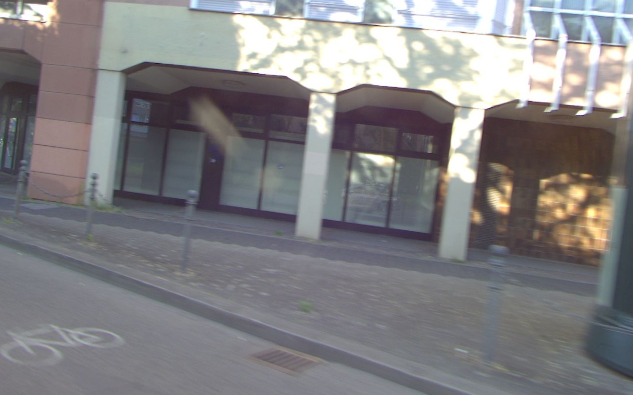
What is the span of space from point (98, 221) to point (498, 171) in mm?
9533

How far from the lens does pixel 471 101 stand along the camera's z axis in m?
9.76

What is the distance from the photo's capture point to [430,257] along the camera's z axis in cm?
1014

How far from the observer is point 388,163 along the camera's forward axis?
12802 millimetres

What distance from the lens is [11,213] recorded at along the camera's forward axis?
9.46m

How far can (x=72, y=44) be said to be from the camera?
35.5ft

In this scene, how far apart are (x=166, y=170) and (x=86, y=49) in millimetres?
3924

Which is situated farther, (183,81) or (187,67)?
(183,81)

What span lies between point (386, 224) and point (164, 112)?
8.86 m

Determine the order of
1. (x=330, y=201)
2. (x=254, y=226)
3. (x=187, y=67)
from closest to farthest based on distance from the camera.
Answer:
(x=187, y=67) → (x=254, y=226) → (x=330, y=201)

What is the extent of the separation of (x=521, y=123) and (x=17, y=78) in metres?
14.2

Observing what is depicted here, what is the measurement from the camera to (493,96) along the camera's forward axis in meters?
9.69

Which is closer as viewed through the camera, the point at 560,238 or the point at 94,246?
the point at 94,246

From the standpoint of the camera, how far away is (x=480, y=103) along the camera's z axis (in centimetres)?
971

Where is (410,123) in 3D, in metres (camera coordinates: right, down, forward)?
(2.56, -1.94, 12.62)

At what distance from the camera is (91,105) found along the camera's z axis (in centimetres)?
1090

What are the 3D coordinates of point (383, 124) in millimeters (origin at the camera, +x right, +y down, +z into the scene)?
(1852, -1920, 12768)

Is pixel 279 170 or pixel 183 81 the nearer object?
pixel 183 81

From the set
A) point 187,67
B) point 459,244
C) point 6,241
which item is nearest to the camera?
point 6,241

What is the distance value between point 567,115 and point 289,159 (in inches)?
276

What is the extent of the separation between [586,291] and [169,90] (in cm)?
1096

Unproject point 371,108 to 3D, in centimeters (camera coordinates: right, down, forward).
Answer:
(151, -235, 1272)

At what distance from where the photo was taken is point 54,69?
10951 mm
